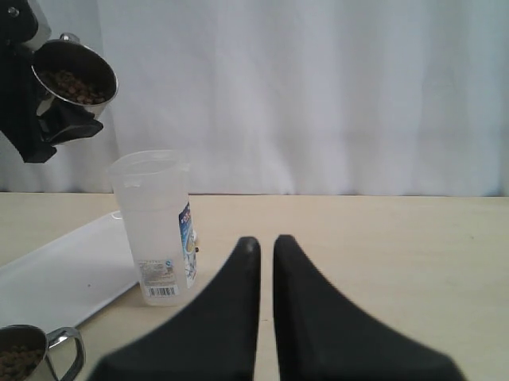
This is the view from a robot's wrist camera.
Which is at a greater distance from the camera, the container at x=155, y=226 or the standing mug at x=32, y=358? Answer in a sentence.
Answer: Of the container at x=155, y=226 and the standing mug at x=32, y=358, the one sitting further away is the container.
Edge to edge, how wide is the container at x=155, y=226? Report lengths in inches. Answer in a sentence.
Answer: Side to side, the width of the container at x=155, y=226 is about 2.7 inches.
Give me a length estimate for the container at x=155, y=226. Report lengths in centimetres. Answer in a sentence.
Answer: The maximum extent of the container at x=155, y=226 is roughly 17.6 centimetres.
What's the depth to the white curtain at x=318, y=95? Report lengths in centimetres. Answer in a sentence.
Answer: The depth of the white curtain at x=318, y=95 is 64.2 centimetres.
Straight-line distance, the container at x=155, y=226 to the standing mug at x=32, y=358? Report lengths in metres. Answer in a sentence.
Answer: A straight line from the container at x=155, y=226 to the standing mug at x=32, y=358 would be 0.149 metres long.
